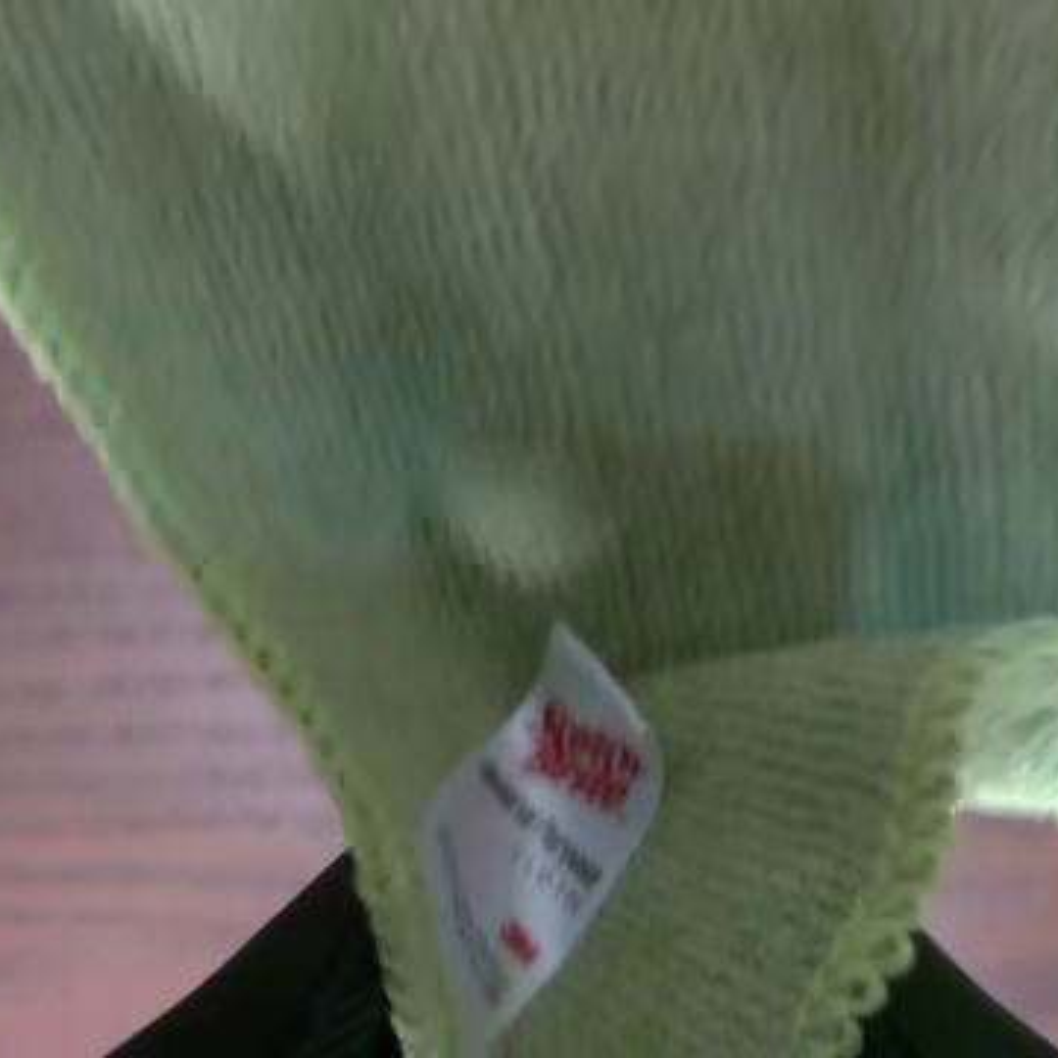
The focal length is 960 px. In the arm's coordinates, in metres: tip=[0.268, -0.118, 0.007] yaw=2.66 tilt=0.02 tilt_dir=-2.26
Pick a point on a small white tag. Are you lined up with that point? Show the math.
Small white tag: at (542, 809)
Going straight down, the gripper lands at: (578, 866)
Error right in the image ≈ -0.004 m
Error up in the image ≈ 0.009 m
Image right, in the arm's axes = (cos(yaw), sin(yaw)) = (cos(2.66), sin(2.66)) = (-0.886, 0.463)
Image up, in the arm's axes = (-sin(yaw), cos(yaw)) = (-0.463, -0.886)
Move = error right × image right + error up × image up = -0.004 × (-0.886, 0.463) + 0.009 × (-0.463, -0.886) = (-0.001, -0.010) m
New position = tip + move = (0.268, -0.118) + (-0.001, -0.010) = (0.267, -0.128) m
Length of the move = √((-0.001)² + (-0.010)²) = 0.010 m
Lined up (within 0.02 m)? 0.010 < 0.02, so yes
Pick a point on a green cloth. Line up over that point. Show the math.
Green cloth: at (792, 339)
Going straight down, the gripper lands at: (578, 866)
Error right in the image ≈ 0.018 m
Error up in the image ≈ 0.049 m
Image right, in the arm's axes = (cos(yaw), sin(yaw)) = (cos(2.66), sin(2.66)) = (-0.886, 0.463)
Image up, in the arm's axes = (-sin(yaw), cos(yaw)) = (-0.463, -0.886)
Move = error right × image right + error up × image up = 0.018 × (-0.886, 0.463) + 0.049 × (-0.463, -0.886) = (-0.039, -0.035) m
New position = tip + move = (0.268, -0.118) + (-0.039, -0.035) = (0.229, -0.153) m
Length of the move = √((-0.039)² + (-0.035)²) = 0.052 m
Already lined up (within 0.02 m)? 0.052 ≥ 0.02, so no
